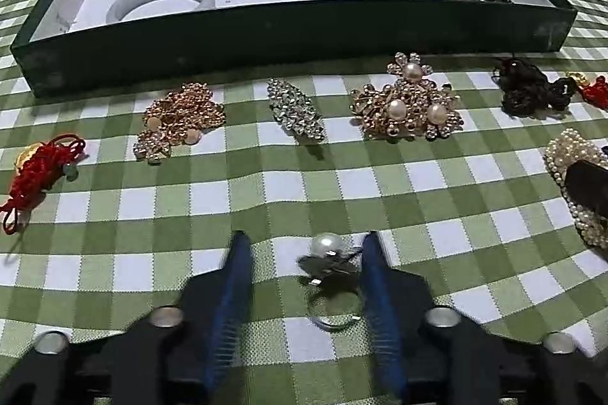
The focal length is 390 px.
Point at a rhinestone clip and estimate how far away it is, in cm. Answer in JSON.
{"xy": [296, 118], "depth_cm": 16.3}
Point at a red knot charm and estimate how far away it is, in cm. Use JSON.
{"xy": [39, 175], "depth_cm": 13.5}
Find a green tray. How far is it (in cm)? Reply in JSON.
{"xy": [295, 35], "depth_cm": 18.3}
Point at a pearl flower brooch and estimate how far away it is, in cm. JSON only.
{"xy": [406, 108], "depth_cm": 16.3}
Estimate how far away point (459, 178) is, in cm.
15.4
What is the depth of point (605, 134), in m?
0.178
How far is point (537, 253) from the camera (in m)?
0.130
